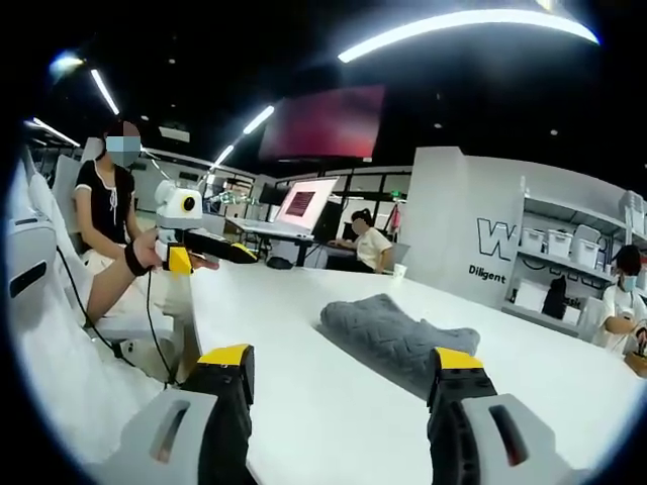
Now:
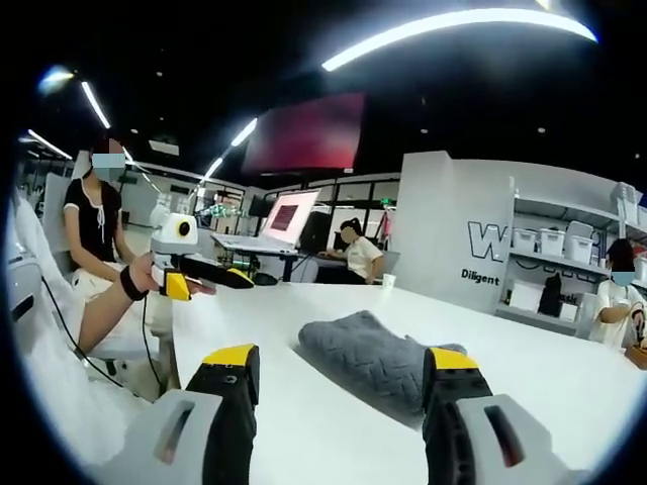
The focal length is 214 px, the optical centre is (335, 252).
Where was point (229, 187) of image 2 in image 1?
[239, 175]
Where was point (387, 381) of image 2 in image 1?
[410, 357]
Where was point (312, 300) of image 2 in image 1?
[327, 285]
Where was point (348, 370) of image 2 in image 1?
[372, 347]
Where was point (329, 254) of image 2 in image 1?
[338, 243]
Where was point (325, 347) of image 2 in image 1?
[349, 325]
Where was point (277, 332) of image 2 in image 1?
[295, 313]
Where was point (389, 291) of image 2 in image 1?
[400, 281]
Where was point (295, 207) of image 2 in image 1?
[312, 194]
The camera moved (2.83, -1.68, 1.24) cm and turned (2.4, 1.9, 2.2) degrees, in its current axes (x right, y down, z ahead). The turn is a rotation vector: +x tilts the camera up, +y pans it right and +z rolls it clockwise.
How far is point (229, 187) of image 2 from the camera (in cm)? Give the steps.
Match in image 1: (239, 175)
Lens distortion: too large to triangulate
Estimated depth ≈ 484.4 cm
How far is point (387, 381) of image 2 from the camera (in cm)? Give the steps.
Match in image 1: (410, 357)
Lens distortion: too large to triangulate
Estimated depth ≈ 21.5 cm
